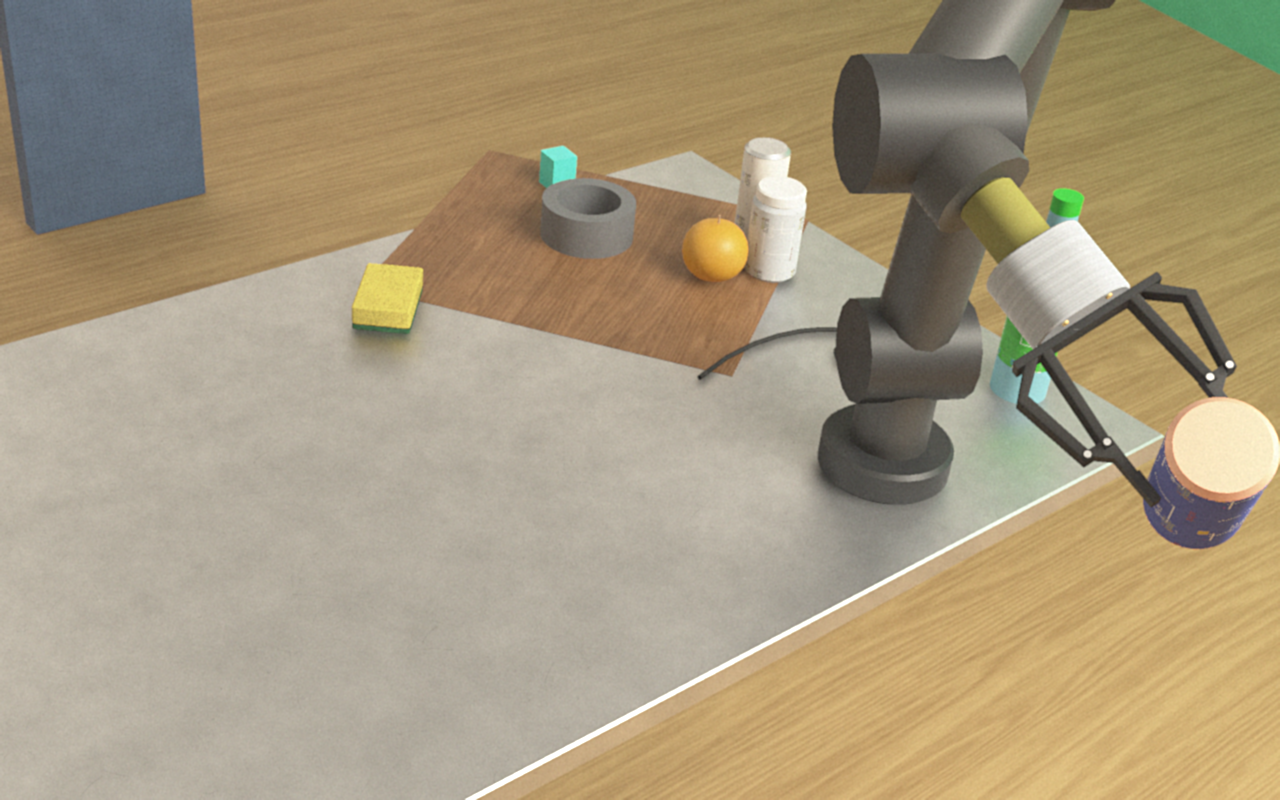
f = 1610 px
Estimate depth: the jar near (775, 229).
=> about 181 cm
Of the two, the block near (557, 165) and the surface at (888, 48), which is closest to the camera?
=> the block near (557, 165)
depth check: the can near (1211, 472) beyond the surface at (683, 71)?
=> no
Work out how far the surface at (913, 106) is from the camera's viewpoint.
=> about 109 cm
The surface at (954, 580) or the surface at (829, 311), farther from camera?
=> the surface at (954, 580)
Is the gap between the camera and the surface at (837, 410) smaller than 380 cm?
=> yes
